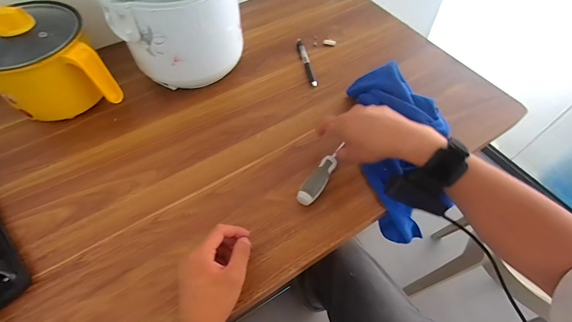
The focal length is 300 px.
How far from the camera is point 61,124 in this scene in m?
0.532

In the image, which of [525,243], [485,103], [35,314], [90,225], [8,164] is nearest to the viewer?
[525,243]

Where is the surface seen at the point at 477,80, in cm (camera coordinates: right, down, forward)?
(39.0, -16.4, 61.4)

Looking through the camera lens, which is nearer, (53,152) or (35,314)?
(35,314)

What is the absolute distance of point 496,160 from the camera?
129.2 cm

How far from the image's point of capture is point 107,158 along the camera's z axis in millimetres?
494

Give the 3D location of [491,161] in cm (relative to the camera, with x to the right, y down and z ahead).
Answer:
(89.8, 0.1, 131.6)

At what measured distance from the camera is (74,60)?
0.451m

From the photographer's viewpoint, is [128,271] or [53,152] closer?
[128,271]

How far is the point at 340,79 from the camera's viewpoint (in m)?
0.611

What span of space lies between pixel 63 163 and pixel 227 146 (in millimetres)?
266

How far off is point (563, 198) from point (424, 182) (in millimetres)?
1325

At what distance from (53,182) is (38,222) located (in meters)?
0.069

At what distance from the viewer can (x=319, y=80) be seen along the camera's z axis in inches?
23.55

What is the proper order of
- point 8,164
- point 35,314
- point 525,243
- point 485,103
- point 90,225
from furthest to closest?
1. point 485,103
2. point 8,164
3. point 90,225
4. point 35,314
5. point 525,243

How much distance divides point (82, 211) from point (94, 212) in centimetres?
1.8

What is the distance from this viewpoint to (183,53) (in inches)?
19.47

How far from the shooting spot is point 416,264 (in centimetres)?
107.1

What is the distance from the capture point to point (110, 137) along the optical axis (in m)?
0.520

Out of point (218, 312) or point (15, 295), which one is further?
point (15, 295)

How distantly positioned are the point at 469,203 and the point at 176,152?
426mm

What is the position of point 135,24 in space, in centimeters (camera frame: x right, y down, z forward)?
(-22.5, -20.4, 45.0)

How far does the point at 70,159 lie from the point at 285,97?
1.246ft
